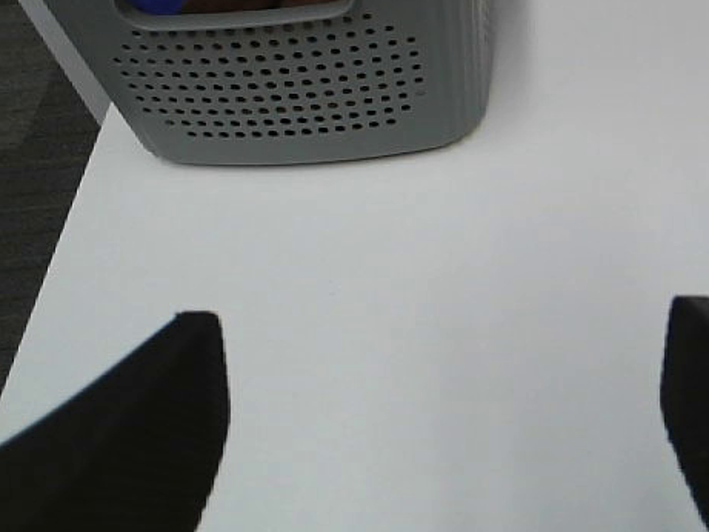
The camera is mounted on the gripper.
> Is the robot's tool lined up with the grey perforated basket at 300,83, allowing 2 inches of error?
No.
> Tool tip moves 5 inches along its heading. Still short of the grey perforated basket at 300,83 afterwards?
Yes.
